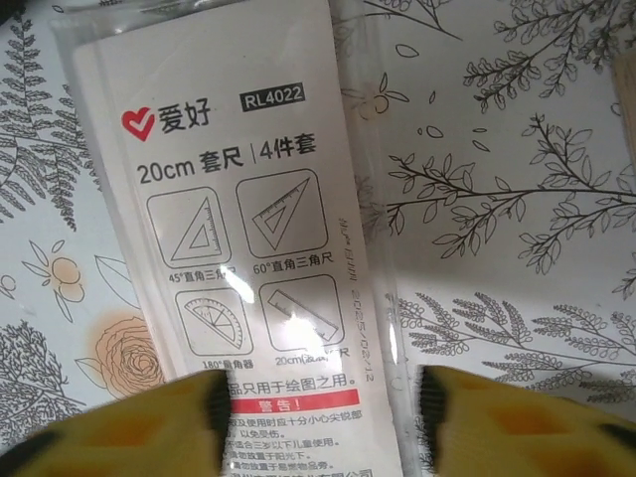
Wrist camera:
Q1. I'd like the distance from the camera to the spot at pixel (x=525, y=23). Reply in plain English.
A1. Roughly 10.2 centimeters.

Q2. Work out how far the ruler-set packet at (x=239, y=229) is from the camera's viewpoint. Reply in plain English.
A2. Somewhere near 11.7 centimeters.

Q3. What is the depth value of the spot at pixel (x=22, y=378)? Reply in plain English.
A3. Roughly 15.5 centimeters.

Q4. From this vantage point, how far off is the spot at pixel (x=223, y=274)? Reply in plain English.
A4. 12.1 centimeters.

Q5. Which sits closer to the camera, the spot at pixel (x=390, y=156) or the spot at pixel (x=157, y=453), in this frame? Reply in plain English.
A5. The spot at pixel (x=157, y=453) is nearer.

